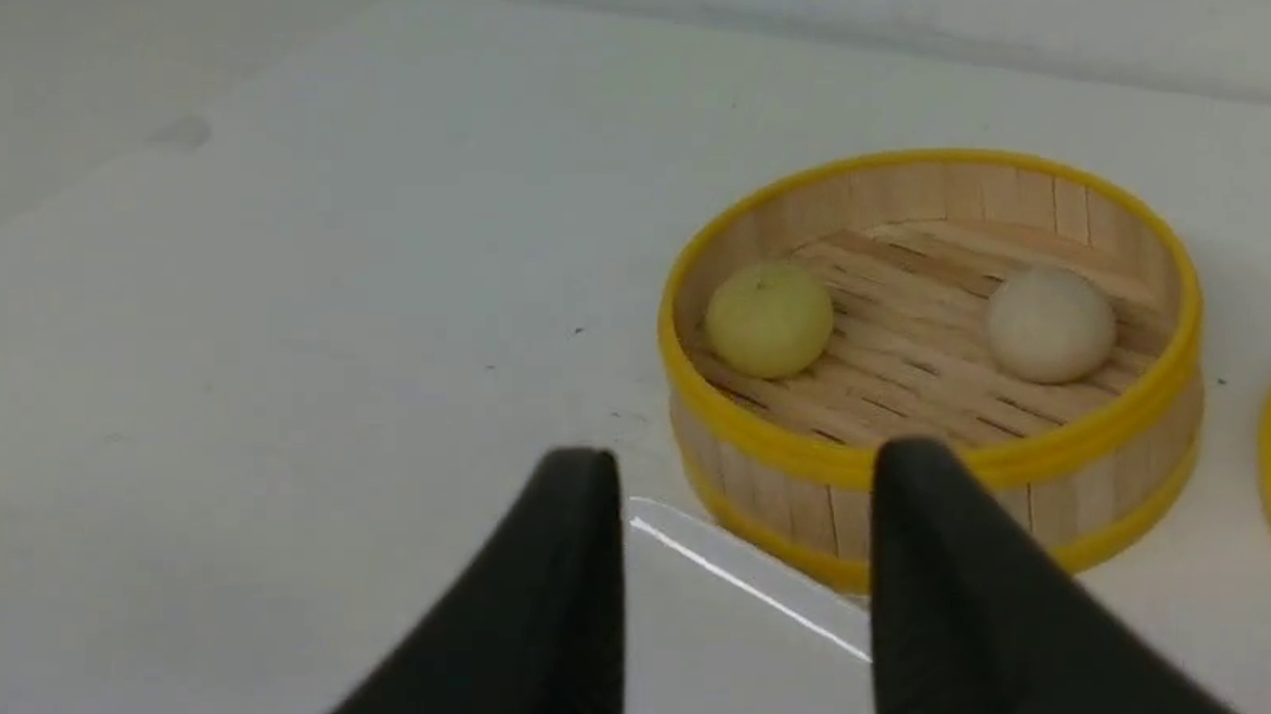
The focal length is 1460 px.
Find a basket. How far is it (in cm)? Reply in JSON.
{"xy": [915, 224], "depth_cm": 70.7}
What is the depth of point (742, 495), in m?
0.57
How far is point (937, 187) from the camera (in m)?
0.70
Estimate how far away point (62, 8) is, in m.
1.29
